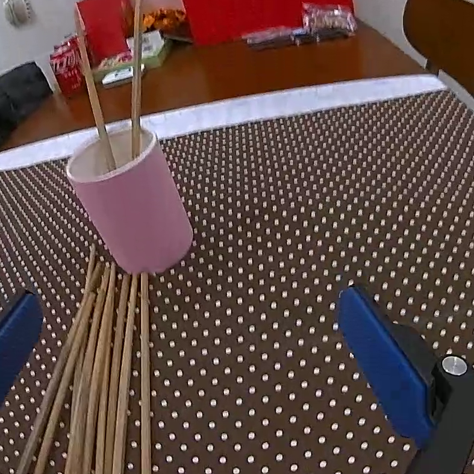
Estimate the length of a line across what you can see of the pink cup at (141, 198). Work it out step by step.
True span ≈ 7.4 cm
Opposite edges: (91, 220), (174, 184)
Apparent span = √((174 - 91)² + (220 - 184)²) = 90 px
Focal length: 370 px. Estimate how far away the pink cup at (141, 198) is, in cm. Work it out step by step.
Depth = focal length × true span / apparent span = 370 × 7.4 / 90 = 30.4 cm
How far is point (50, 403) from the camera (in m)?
0.236
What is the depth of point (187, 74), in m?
0.720
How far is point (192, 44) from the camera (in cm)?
91.3
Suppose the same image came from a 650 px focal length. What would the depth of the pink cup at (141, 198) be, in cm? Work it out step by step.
Depth = focal length × true span / apparent span = 650 × 7.4 / 90 = 53.4 cm
